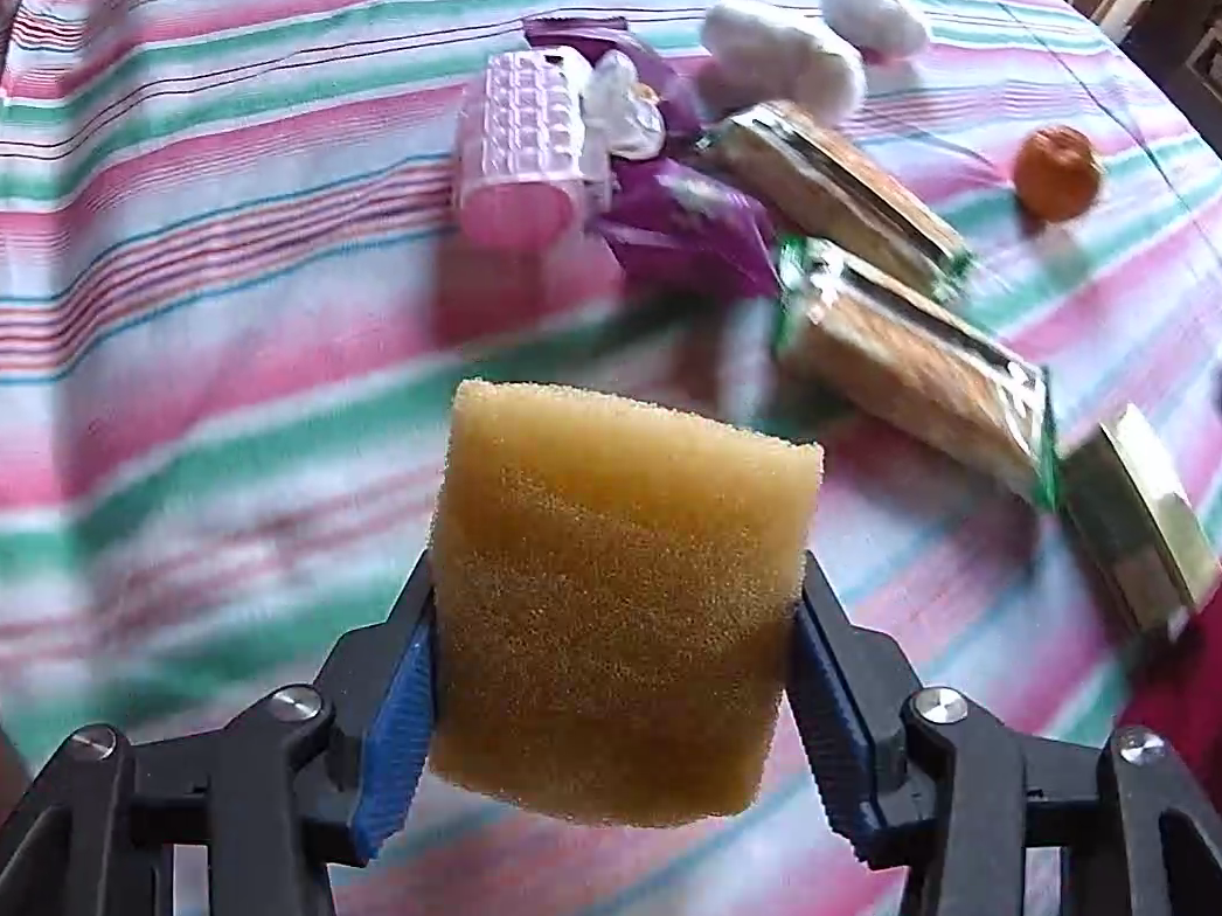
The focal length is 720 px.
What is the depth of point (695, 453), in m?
0.093
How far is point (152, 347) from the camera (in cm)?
16.5
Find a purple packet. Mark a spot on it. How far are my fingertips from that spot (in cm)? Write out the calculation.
Where the fingertips would meet: pixel (613, 562), depth ≈ 13.1 cm
Purple packet: pixel (686, 230), depth ≈ 19.1 cm
Forward = object depth - fingertip depth = 19.1 - 13.1 = 6.0 cm
Right of the fingertips ≈ 2.0 cm
Down from the fingertips ≈ -7.4 cm
Straight-line distance = √(forward² + right² + down²) = √(6.0² + 2.0² + (-7.4)²) = 9.7 cm
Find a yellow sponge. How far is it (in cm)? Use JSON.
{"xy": [615, 552], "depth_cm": 9.1}
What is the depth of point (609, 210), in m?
0.192
